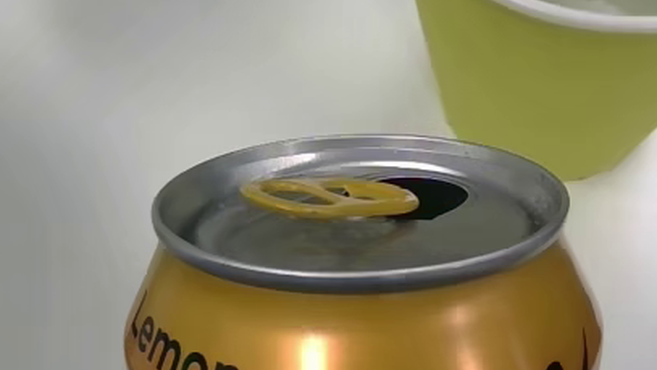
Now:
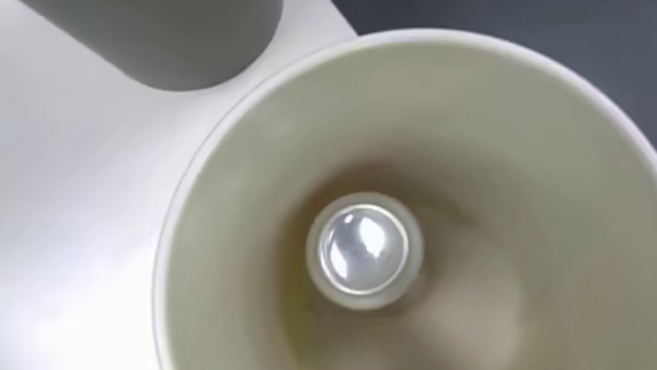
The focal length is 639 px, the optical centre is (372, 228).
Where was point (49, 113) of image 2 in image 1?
out of view
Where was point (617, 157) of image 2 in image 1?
out of view
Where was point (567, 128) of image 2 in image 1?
out of view
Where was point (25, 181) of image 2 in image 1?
[157, 12]
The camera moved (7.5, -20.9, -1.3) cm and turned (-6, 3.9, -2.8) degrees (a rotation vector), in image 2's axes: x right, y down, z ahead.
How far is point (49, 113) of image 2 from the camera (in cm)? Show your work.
Match in image 1: out of view, so can't triangulate
Estimated depth ≈ 52.5 cm
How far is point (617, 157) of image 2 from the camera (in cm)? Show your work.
Match in image 1: out of view, so can't triangulate
Estimated depth ≈ 25.5 cm
